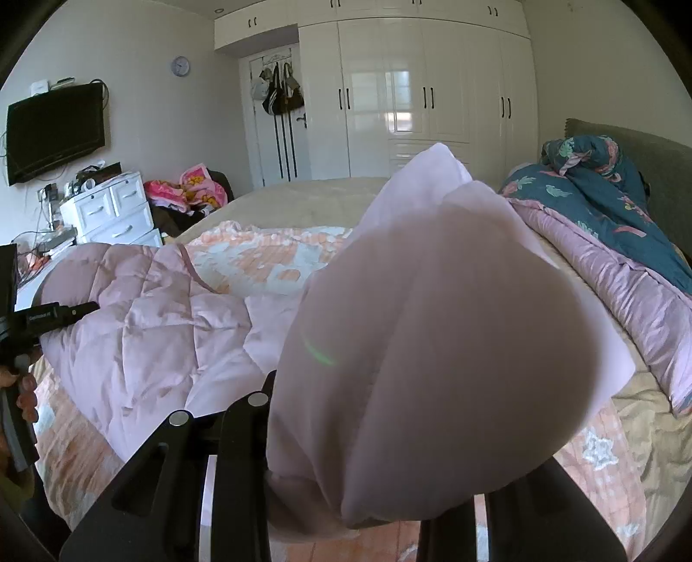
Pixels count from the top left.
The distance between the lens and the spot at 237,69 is 236 centimetres.
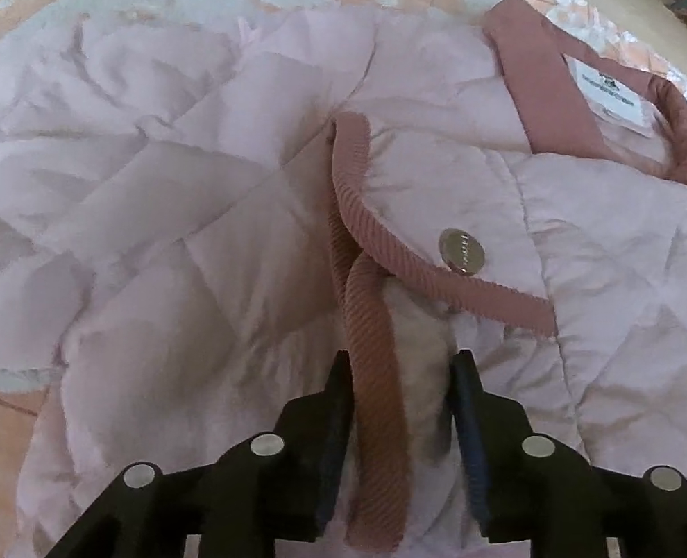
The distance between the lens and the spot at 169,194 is 14 centimetres.
